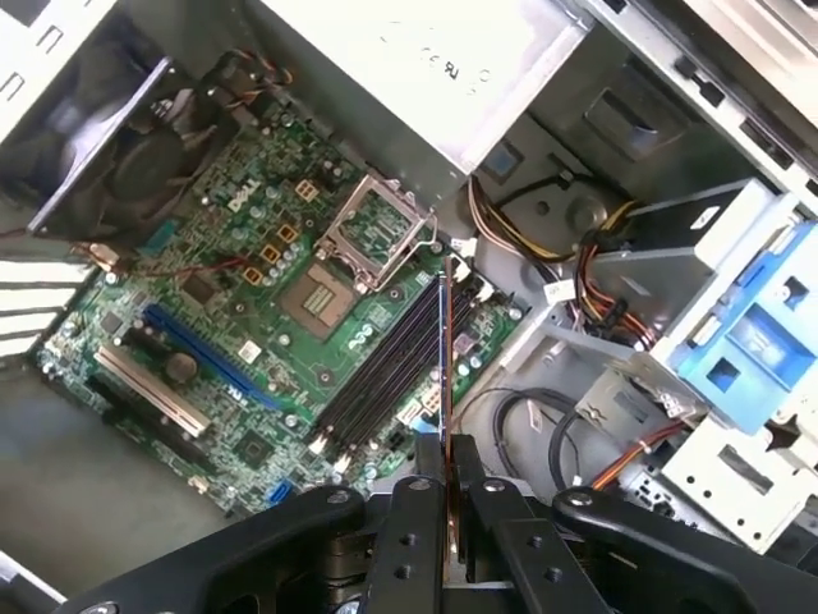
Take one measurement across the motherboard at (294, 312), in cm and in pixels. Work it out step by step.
Real size ~ 24.7 cm
Edge pixels: (174, 471), (391, 185)
Apparent size = sqrt((391 - 174)**2 + (471 - 185)**2) = 359 px
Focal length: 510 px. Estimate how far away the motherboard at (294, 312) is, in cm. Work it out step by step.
Depth = focal length * real size / apparent size = 510 * 24.7 / 359 = 35.1 cm
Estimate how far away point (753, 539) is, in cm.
21.8
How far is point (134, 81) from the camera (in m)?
0.202
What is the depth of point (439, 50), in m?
0.201
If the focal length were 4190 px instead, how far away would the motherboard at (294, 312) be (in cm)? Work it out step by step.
Depth = focal length * real size / apparent size = 4190 * 24.7 / 359 = 288.3 cm
